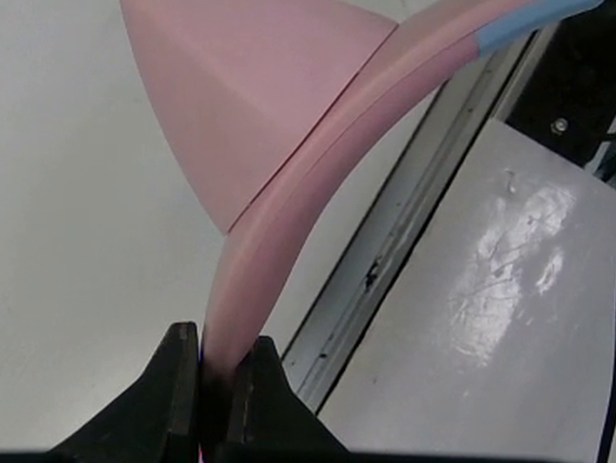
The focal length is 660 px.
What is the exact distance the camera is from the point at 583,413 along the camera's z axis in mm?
474

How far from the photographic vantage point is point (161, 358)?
113 mm

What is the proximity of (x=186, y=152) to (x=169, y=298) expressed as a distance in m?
0.356

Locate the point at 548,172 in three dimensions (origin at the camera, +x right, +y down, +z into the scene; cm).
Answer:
(18.0, -4.3, 51.4)

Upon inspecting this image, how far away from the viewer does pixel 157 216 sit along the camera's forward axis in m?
0.482

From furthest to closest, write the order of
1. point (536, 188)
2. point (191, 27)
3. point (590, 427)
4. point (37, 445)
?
point (536, 188) > point (590, 427) > point (37, 445) > point (191, 27)

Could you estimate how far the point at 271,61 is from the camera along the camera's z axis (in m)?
0.115

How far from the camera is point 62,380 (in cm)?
44.8

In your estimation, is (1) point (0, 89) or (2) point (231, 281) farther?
(1) point (0, 89)

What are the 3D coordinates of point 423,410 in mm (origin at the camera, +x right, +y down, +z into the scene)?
(81, 126, 463)

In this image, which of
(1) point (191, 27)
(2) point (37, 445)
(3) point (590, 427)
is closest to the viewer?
(1) point (191, 27)

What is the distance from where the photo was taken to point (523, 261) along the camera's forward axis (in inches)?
19.53

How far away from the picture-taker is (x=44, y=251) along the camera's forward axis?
468 millimetres

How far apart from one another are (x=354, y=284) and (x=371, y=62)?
380 millimetres

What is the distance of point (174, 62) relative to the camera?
0.120 metres

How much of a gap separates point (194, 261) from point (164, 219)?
1.53 inches

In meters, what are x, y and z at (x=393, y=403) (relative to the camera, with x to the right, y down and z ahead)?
(0.060, 0.121, 0.463)

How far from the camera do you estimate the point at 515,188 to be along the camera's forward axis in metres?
0.509

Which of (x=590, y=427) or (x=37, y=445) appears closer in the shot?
(x=37, y=445)

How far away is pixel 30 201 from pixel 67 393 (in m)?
0.145

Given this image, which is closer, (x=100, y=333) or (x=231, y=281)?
(x=231, y=281)

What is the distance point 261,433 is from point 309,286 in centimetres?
39.3

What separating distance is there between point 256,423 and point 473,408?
0.407 meters
